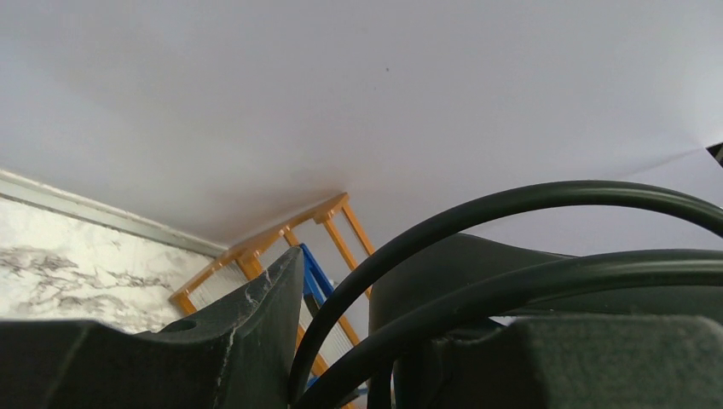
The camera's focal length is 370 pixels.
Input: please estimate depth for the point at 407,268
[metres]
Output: The depth is 0.099 metres.
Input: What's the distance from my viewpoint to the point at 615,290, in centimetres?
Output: Looks like 7.3 centimetres.
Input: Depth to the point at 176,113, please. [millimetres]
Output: Roughly 452 millimetres from the viewpoint.
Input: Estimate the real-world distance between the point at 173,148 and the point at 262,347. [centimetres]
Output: It's about 50.0 centimetres.
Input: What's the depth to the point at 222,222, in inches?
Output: I'd say 27.5 inches.
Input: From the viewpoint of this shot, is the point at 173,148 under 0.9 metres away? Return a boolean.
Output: true
